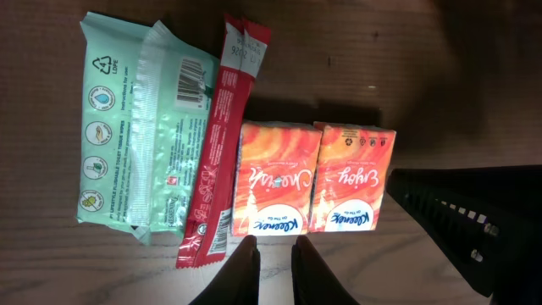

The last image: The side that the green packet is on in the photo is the left.
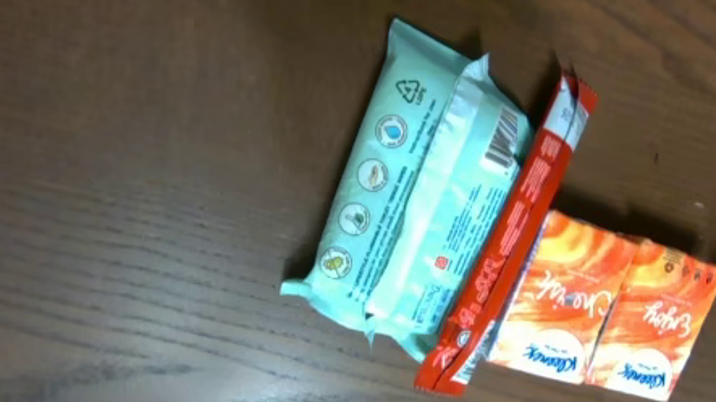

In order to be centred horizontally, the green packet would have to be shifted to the left.
